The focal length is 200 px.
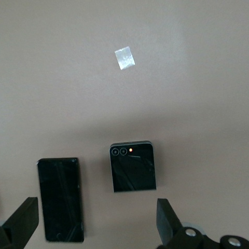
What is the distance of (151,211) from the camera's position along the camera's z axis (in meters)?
0.357

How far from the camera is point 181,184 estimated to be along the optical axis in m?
0.349

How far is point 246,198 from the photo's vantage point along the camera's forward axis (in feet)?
1.155

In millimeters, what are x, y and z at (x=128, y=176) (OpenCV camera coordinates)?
(7, 87, 334)

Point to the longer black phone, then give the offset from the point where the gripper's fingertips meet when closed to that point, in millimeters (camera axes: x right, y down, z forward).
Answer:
(61, 199), offset (-88, 68, 179)

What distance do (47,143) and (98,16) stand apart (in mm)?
221

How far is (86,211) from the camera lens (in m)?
0.359

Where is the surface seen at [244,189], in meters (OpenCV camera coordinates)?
(0.201, 0.110, 0.350)

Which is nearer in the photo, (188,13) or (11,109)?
(188,13)

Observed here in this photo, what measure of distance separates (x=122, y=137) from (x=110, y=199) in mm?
115

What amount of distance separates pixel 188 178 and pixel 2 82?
0.354 meters

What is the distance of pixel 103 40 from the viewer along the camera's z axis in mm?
313

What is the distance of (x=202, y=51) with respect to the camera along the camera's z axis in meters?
0.317

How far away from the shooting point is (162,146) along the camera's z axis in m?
0.340

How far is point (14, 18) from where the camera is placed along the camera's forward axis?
12.10 inches

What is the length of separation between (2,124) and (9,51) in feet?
0.402

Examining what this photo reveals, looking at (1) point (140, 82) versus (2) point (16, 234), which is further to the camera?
(1) point (140, 82)

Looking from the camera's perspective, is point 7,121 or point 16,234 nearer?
point 16,234
